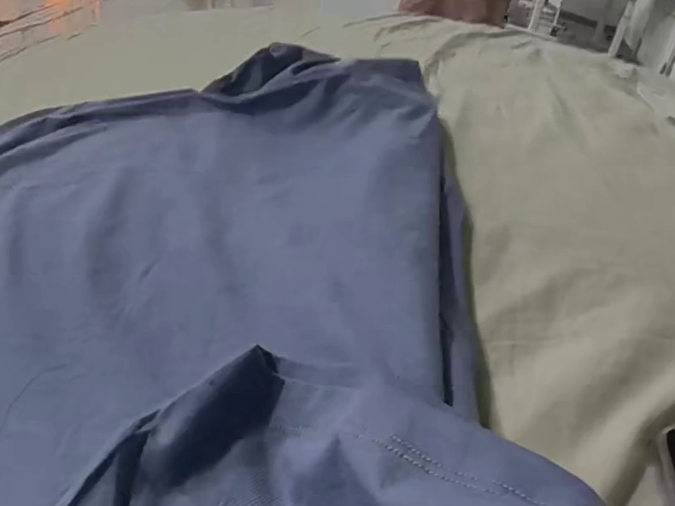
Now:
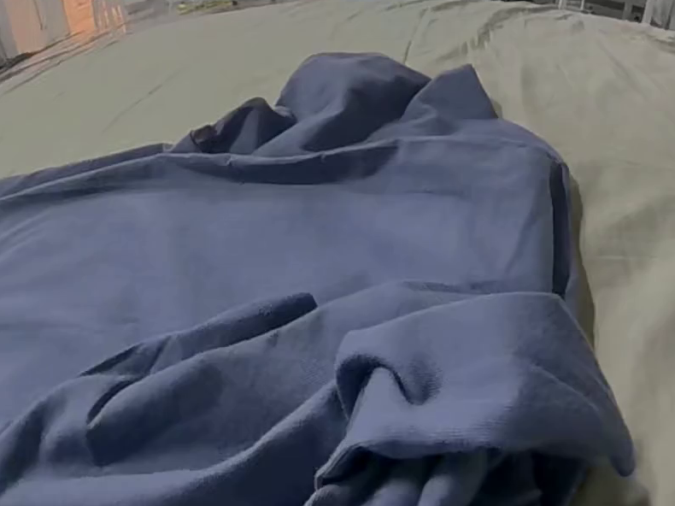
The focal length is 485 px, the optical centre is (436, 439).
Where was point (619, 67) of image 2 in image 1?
[562, 110]
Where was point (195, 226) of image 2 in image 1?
[114, 286]
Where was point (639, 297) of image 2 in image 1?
[519, 386]
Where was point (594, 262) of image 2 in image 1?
[481, 348]
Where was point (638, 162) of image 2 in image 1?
[554, 228]
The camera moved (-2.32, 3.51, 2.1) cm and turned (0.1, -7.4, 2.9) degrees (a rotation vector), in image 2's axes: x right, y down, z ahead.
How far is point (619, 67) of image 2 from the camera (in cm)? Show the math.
Same point in image 1: (562, 110)
Lens distortion: too large to triangulate
Depth ~ 41.0 cm
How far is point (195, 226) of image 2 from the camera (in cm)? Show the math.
Same point in image 1: (114, 286)
Lens distortion: too large to triangulate
Depth ~ 21.0 cm
